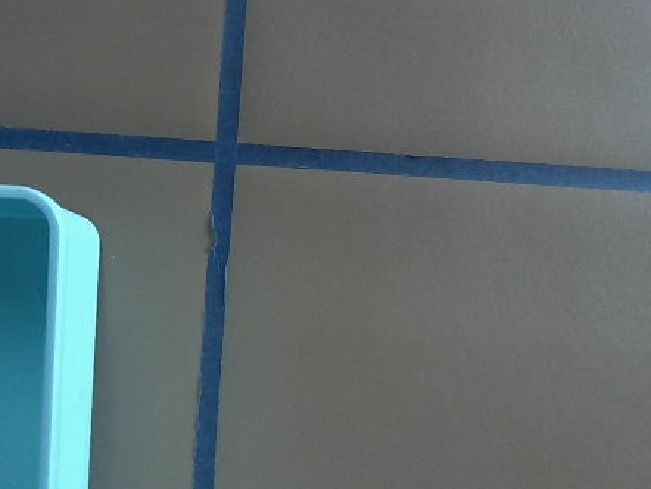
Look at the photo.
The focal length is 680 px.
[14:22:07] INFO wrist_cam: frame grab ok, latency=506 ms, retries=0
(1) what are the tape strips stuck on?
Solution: They're stuck on a flat, plain brownish-grey surface.
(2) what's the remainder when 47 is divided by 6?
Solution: The remainder is 5, since 6 times 7 is 42.
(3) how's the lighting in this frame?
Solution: Dim, a bit grainy
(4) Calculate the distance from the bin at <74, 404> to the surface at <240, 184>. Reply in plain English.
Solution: My estimate is 12.4 cm.
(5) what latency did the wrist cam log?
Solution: 506 ms
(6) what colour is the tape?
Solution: The tape is blue.
